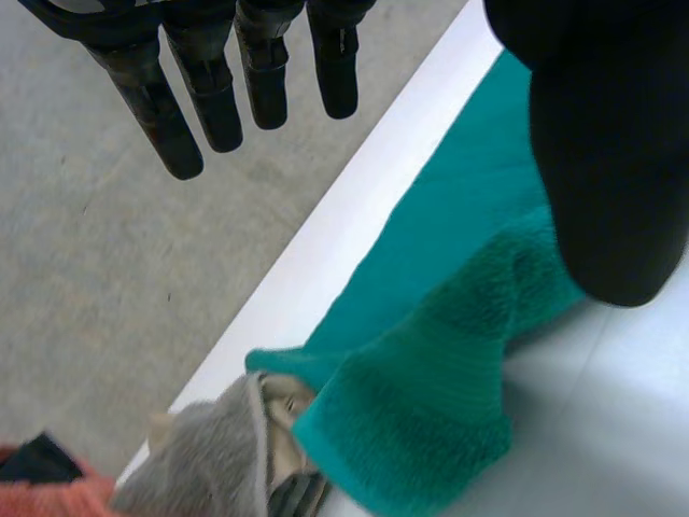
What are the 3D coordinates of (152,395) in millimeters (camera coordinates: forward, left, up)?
(622, 286, -198)

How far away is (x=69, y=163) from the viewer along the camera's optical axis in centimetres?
55.6

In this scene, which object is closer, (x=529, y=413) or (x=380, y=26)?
(x=529, y=413)

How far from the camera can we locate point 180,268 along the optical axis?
62.9 centimetres

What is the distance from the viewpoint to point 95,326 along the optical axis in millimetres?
582

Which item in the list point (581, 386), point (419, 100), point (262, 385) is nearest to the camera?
point (581, 386)

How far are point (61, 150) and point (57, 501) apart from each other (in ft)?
1.473

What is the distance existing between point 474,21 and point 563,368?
2.278 ft

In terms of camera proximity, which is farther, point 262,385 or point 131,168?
point 131,168

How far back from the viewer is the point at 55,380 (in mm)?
564

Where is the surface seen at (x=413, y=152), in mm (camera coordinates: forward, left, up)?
(538, -87, 140)

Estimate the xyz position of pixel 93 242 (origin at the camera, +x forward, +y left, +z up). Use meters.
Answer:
(0.574, 0.345, 0.026)

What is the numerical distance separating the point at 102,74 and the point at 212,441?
54.3 centimetres

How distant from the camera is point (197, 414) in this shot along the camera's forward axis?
26.7 centimetres

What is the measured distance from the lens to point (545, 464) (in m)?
0.189

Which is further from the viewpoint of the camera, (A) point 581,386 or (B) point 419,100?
(B) point 419,100

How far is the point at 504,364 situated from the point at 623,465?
74mm

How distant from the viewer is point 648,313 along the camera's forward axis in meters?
0.196

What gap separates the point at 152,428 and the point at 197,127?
1.367ft

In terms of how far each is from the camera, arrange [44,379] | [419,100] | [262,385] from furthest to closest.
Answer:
[419,100] > [44,379] > [262,385]

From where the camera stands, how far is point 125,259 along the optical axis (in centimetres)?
59.4

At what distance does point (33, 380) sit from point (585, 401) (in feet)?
2.103

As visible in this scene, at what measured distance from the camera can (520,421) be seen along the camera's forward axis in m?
0.209
